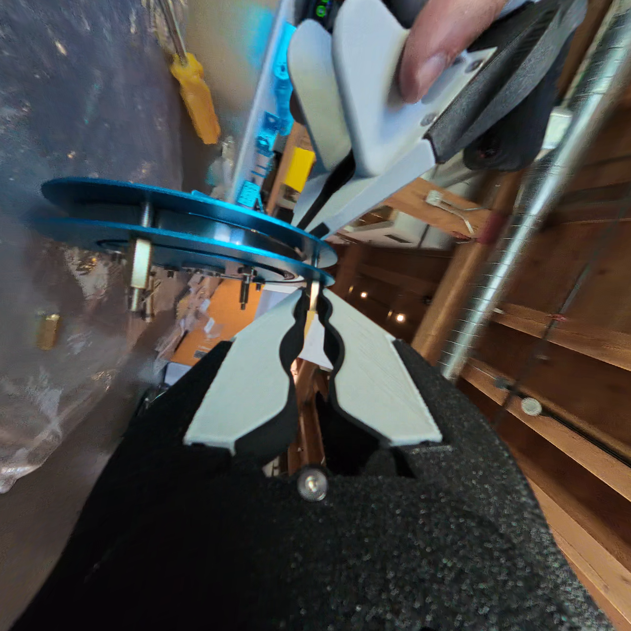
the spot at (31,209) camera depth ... 97 millimetres
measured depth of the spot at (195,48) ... 168 millimetres
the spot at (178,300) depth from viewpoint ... 304 millimetres
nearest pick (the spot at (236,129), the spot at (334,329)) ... the spot at (334,329)
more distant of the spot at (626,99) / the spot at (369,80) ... the spot at (626,99)
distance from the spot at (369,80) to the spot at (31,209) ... 129 millimetres
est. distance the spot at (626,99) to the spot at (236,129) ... 3922 millimetres
